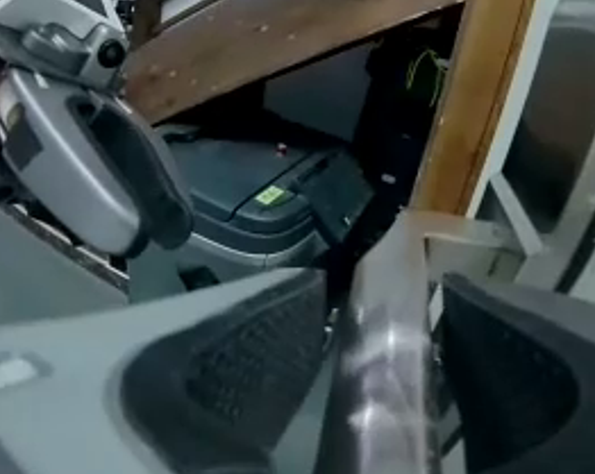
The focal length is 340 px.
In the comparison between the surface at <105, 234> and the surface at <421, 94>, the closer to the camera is the surface at <105, 234>.
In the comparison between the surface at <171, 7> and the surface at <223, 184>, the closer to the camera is the surface at <223, 184>.
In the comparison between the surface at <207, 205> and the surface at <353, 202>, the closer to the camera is the surface at <207, 205>.
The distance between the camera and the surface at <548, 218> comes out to 9.3 centimetres.
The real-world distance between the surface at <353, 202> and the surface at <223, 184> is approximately 31.5 centimetres.
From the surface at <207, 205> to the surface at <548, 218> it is 66.8 centimetres.
